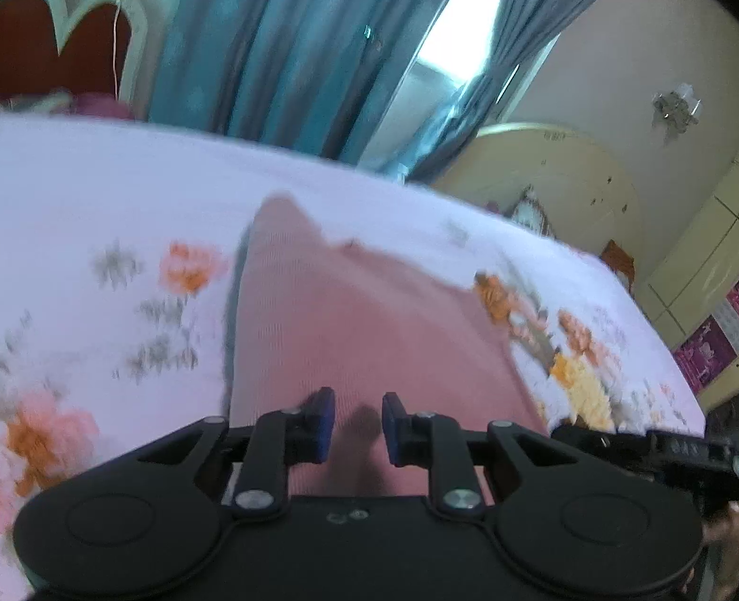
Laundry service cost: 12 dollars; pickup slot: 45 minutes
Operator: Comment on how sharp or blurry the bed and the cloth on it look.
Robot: Soft and slightly blurry
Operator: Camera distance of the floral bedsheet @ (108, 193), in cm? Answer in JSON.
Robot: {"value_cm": 26.8}
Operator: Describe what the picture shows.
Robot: A black two-jawed gripper is in front of a pink cloth lying on a white floral bedsheet, with blue-grey curtains and a cream cupboard in the background.
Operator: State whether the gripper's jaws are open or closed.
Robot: Open
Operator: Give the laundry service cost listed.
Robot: 12 dollars
